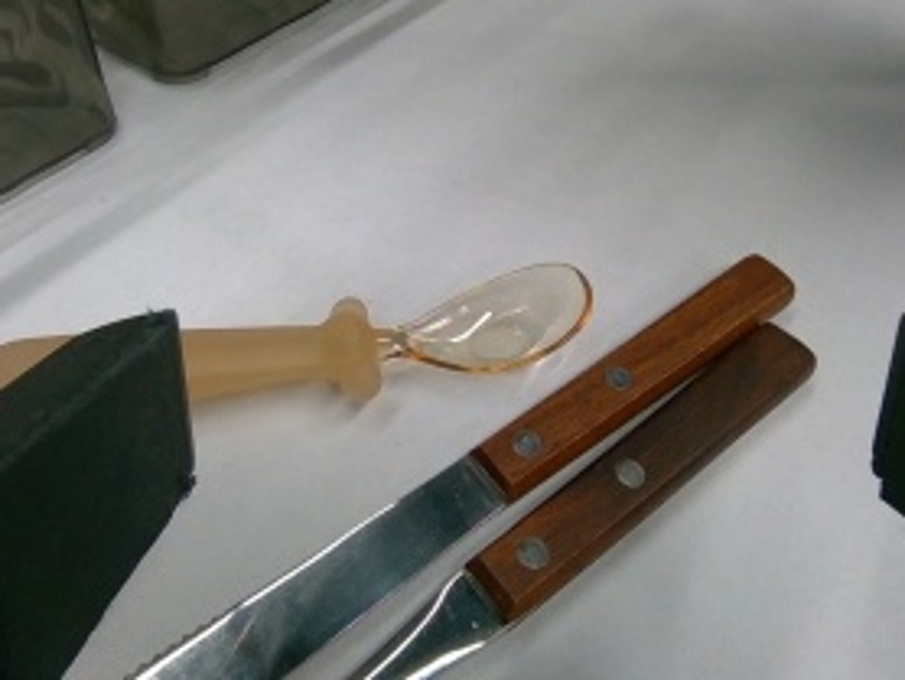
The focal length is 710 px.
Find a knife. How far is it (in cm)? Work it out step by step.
Location: (538, 557)
Opposite edges: (562, 489), (608, 544)
Apparent size = √((608 − 562)² + (544 − 489)²) = 72 px
Actual size ≈ 1.3 cm
Distance = focal length × actual size / apparent size = 710 × 1.3 / 72 = 12.8 cm
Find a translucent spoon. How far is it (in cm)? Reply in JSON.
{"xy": [496, 330], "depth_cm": 17.5}
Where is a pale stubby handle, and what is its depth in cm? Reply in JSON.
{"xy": [242, 362], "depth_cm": 14.8}
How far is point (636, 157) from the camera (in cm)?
23.1
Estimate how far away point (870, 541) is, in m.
0.15
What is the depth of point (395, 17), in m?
0.28
